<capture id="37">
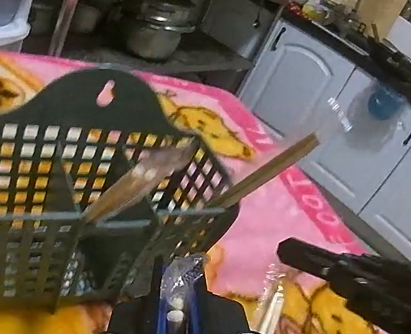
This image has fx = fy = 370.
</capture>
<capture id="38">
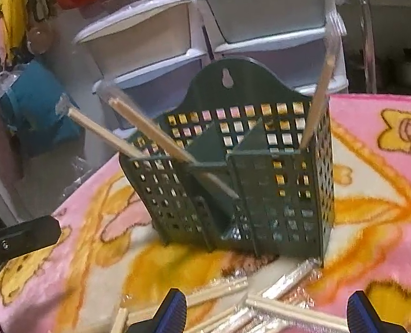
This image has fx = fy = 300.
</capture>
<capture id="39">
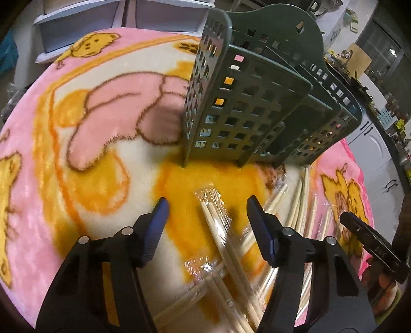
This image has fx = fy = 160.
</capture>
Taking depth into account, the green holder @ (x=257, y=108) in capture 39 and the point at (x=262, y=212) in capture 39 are 2.7 inches apart.
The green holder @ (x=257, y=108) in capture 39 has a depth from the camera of 3.9 inches.
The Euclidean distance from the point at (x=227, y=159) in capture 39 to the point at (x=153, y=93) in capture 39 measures 4.8 inches.
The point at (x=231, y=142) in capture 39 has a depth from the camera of 5.0 inches.
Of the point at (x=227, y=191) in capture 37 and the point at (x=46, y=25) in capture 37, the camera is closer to the point at (x=227, y=191) in capture 37.
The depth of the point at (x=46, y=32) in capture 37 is 37.4 inches.
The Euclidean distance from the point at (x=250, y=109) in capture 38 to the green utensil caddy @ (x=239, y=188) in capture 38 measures 3.3 inches.
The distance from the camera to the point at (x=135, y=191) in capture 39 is 4.5 inches.
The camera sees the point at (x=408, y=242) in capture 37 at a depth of 62.3 inches.
